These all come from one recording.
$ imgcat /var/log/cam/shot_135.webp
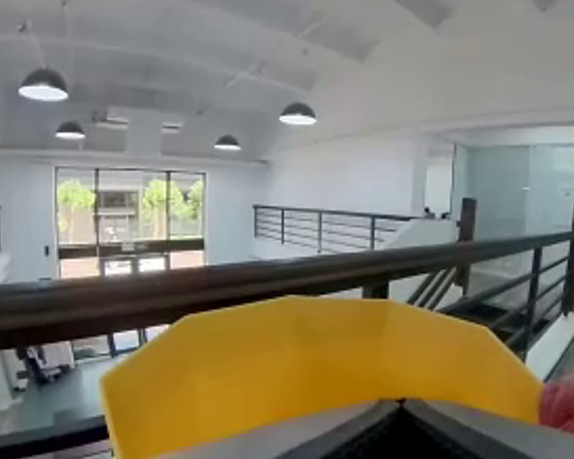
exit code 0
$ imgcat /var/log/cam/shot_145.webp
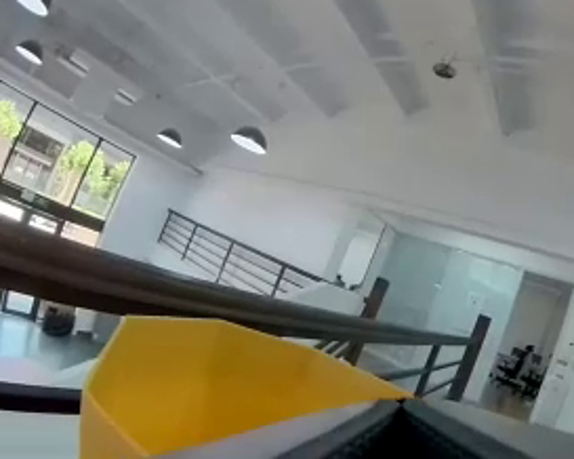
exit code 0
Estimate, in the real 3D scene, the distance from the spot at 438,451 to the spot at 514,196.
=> around 3.90 metres
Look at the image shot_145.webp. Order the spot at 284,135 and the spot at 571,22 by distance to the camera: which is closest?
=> the spot at 571,22
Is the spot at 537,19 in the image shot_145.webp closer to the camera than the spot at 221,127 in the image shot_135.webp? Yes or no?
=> yes
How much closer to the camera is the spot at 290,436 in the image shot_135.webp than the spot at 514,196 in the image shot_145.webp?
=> 2.93 metres
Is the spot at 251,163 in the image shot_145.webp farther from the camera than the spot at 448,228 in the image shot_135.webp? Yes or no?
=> yes
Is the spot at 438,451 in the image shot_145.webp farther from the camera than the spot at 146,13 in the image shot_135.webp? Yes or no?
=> no
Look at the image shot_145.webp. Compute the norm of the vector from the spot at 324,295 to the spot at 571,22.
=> around 3.35 metres
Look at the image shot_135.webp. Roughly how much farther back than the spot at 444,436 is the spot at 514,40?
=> around 2.60 metres
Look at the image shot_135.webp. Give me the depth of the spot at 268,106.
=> around 5.85 metres
